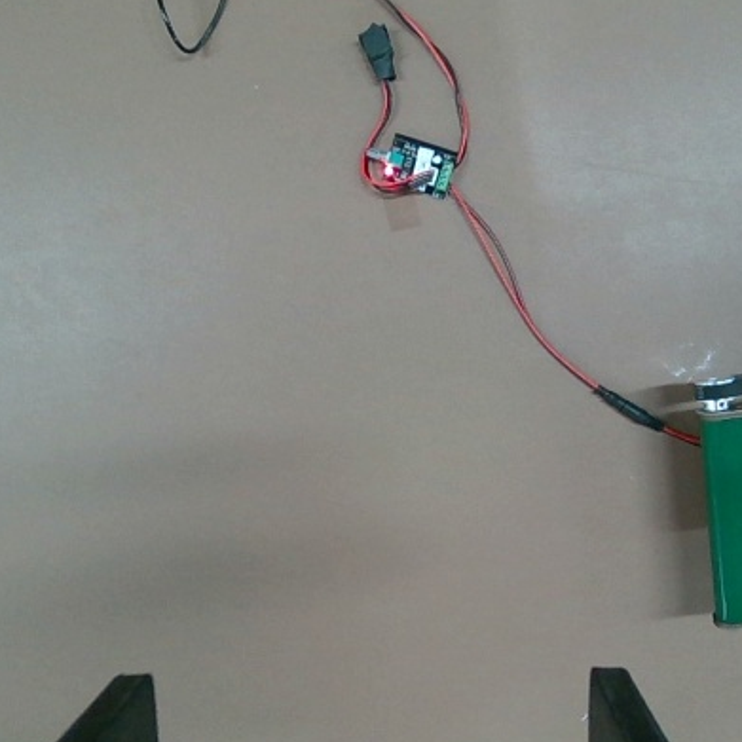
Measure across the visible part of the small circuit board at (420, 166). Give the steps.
Real span ≈ 5.0 cm
Edges: (387, 156), (452, 177)
Span in pixels = sqrt((452 - 387)^2 + (177 - 156)^2) = 68 px
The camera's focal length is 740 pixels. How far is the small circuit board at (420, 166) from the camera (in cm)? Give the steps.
Distance from the camera = focal length * real span / span in pixels = 740 * 5.0 / 68 = 54.4 cm
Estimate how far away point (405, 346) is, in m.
0.57
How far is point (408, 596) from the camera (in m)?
0.60
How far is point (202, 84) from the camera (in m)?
0.54
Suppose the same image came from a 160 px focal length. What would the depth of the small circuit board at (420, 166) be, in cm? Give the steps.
Distance from the camera = focal length * real span / span in pixels = 160 * 5.0 / 68 = 11.8 cm
